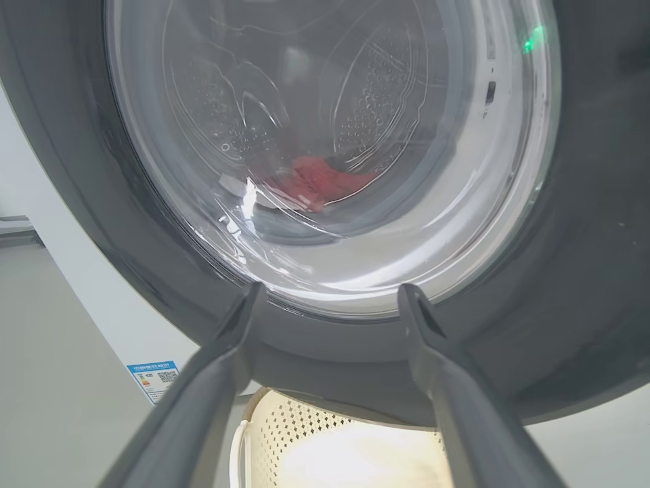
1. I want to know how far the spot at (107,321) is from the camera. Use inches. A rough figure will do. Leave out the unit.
15
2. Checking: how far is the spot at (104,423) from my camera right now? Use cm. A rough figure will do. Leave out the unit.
51
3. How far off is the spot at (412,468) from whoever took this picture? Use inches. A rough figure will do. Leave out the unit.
17
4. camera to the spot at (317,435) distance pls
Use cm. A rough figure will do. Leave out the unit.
46
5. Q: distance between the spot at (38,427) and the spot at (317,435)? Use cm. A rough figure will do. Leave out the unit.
45
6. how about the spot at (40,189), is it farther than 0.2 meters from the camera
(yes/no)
Yes.
